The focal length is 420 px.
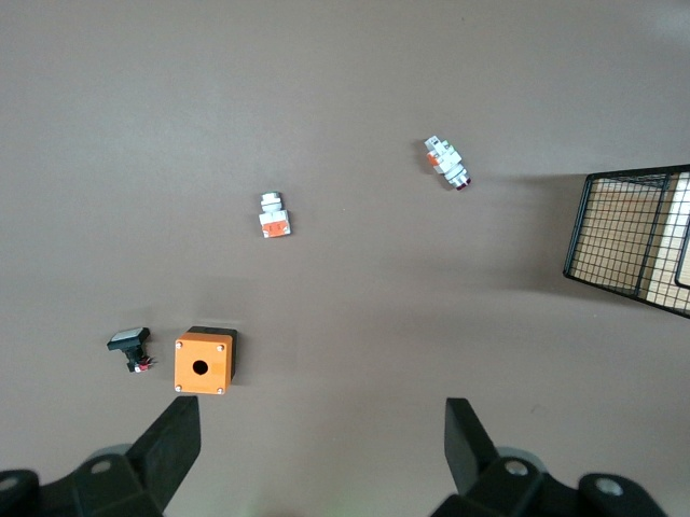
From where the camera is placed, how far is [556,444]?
2.244 feet

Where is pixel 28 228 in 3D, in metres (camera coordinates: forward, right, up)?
(0.607, -0.469, 0.050)

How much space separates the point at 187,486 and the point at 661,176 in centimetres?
81.4

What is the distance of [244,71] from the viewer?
58.3 centimetres

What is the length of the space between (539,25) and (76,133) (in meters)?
0.674

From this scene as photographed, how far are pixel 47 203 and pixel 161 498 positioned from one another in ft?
2.076

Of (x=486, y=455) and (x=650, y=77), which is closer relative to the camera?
(x=486, y=455)

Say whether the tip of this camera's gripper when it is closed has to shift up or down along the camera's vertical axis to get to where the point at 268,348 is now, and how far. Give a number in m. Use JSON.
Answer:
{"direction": "down", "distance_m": 0.070}

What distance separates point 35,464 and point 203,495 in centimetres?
27.0

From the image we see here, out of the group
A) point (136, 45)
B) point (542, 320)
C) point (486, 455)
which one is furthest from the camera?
point (542, 320)

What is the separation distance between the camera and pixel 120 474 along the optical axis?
0.103m

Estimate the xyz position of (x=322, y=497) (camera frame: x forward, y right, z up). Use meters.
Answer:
(0.688, -0.042, -0.388)

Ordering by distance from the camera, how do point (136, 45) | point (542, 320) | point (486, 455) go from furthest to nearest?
1. point (542, 320)
2. point (136, 45)
3. point (486, 455)

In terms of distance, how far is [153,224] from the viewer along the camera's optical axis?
2.009 feet

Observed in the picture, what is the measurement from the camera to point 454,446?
0.136 meters

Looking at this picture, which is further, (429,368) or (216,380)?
(429,368)

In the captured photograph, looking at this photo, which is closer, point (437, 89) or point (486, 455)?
point (486, 455)

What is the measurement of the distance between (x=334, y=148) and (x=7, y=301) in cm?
54.2

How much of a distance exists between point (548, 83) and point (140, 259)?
2.129ft

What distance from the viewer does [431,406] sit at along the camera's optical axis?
0.668 metres

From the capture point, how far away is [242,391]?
2.152ft

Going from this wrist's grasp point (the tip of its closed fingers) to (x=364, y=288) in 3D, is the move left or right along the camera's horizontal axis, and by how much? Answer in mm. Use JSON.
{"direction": "right", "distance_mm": 35}

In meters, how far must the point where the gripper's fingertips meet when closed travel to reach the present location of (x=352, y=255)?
0.470

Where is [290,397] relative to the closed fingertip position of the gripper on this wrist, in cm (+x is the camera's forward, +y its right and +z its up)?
(49.5, -8.1, -15.1)

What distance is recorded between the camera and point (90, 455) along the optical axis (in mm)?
665

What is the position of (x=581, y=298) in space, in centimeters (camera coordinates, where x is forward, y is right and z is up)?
(64.7, 36.3, -5.6)

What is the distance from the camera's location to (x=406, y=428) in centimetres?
67.3
